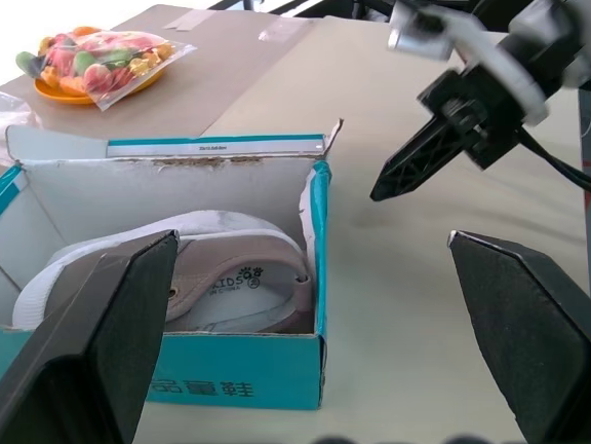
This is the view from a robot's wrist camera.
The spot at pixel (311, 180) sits 0.25 metres from the camera.
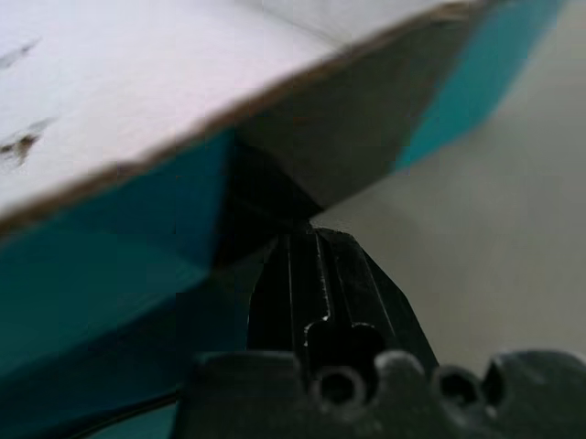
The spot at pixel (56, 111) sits 0.08 metres from the camera.
